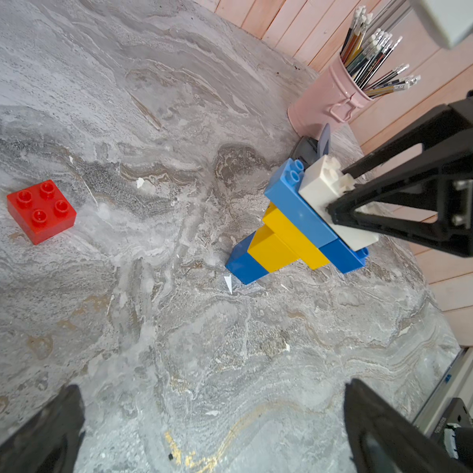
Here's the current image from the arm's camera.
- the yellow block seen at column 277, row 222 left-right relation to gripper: right
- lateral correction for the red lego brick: left by 0.118 m
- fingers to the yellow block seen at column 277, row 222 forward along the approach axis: 0.131 m
